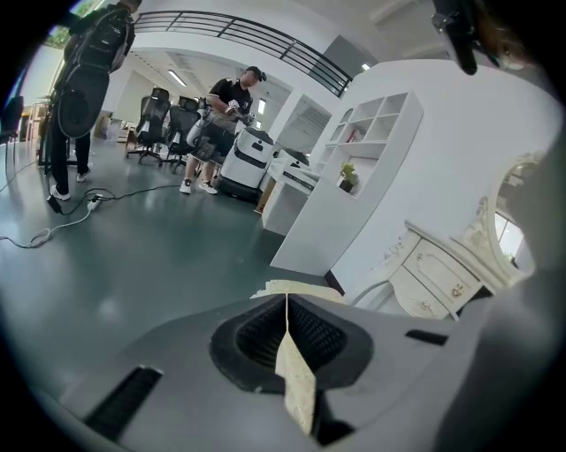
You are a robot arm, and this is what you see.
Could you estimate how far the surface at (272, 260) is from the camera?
102.1 cm from the camera.

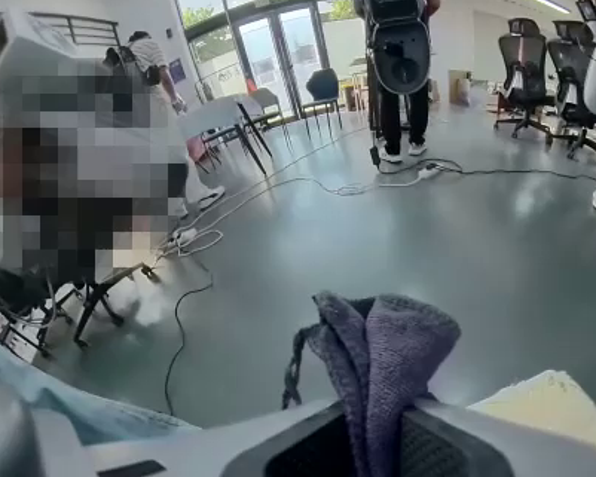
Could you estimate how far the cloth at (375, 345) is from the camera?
8.3 cm from the camera.

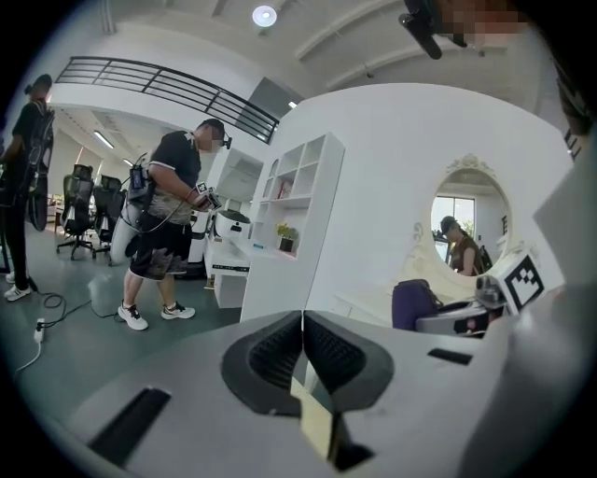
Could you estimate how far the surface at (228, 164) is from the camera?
328.6 cm from the camera.

